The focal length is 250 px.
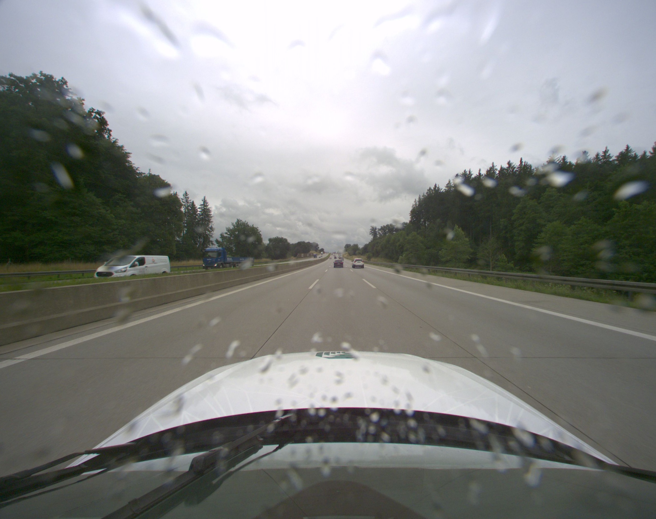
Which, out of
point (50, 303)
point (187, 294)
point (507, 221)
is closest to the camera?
point (50, 303)

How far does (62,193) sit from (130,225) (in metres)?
9.85

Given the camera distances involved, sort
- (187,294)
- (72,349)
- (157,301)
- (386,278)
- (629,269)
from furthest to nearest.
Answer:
(629,269)
(386,278)
(187,294)
(157,301)
(72,349)

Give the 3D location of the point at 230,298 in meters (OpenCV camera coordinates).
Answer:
(-4.13, 1.60, 9.95)

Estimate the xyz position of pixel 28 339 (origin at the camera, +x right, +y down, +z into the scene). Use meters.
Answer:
(-6.21, 1.63, 5.01)

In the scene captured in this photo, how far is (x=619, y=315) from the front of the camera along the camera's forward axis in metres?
6.32

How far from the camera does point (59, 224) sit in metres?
40.0

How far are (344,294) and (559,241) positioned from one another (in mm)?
44460

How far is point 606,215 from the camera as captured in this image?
5104cm

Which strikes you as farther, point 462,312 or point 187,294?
point 187,294

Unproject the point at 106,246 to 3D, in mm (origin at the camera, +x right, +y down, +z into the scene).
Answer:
(-35400, -1770, 38435)

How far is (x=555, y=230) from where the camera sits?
39.4 meters

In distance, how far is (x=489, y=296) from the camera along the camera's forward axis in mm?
9609

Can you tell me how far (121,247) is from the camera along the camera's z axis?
132ft

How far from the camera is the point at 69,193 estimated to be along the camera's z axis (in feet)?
118

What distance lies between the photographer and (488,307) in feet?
24.9

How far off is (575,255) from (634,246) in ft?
18.2

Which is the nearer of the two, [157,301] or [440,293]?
[157,301]

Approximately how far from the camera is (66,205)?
3575cm

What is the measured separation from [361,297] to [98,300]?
26.7 feet

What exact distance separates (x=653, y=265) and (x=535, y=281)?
2816cm

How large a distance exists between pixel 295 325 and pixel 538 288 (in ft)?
37.9

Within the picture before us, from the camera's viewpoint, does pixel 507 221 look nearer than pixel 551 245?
No
